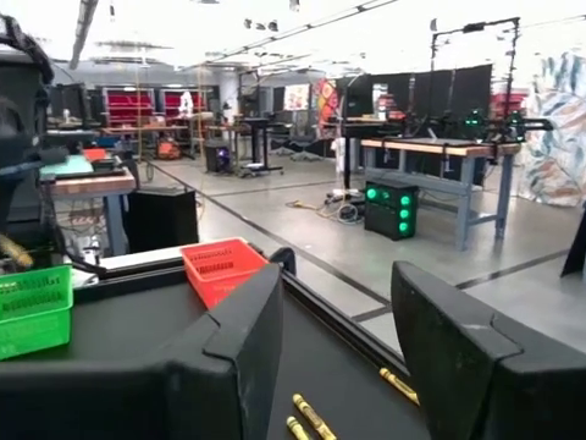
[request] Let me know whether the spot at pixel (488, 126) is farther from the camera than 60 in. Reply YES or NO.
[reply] YES
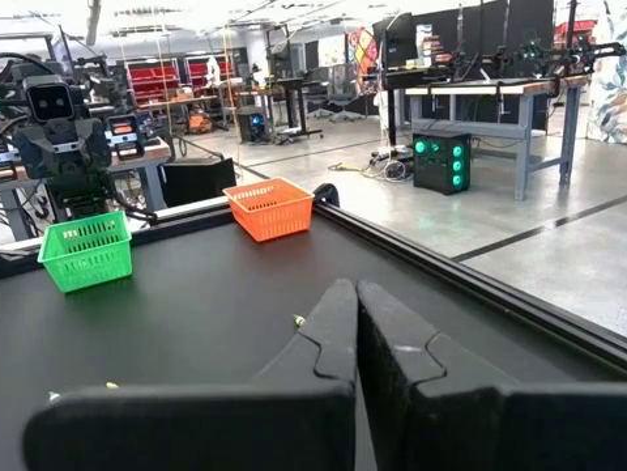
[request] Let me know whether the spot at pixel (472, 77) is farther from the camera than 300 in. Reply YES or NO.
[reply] NO
